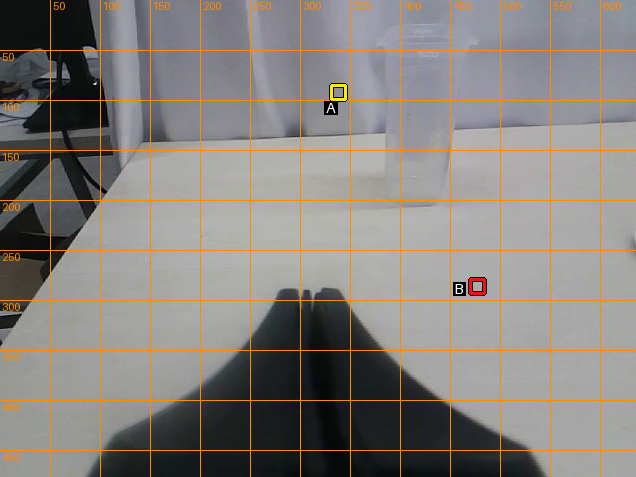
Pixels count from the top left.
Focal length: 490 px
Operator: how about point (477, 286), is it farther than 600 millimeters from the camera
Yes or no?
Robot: No
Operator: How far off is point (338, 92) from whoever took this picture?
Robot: Around 648 millimeters
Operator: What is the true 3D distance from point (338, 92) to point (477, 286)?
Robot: Around 343 millimeters
